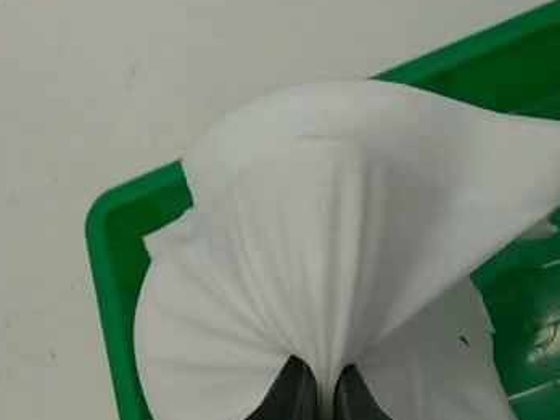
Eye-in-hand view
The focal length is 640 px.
### In this picture, how far from the camera is pixel (472, 399)? (in cm) Return JSON.
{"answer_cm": 15.0}

### I'm checking: pixel (502, 71) further than 71 cm from the camera? Return JSON.
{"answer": false}

### Report the point-to-point distance between pixel (555, 86) and pixel (502, 71). (in cm) Return JSON.
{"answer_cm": 3.8}

### What is the depth value of pixel (288, 21)? (in cm) Return JSON.
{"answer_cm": 39.3}

